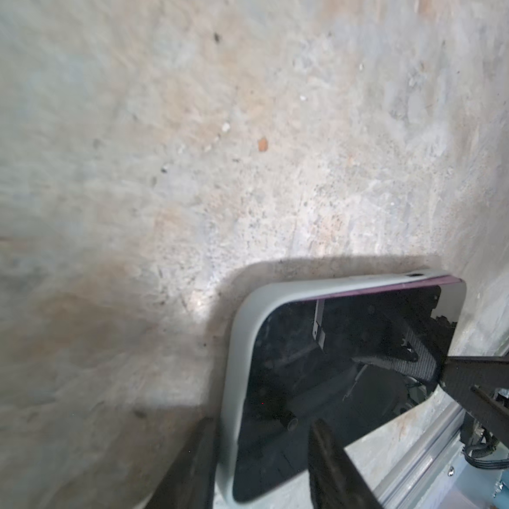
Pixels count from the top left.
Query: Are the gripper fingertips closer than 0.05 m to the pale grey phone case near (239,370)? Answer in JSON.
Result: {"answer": true}
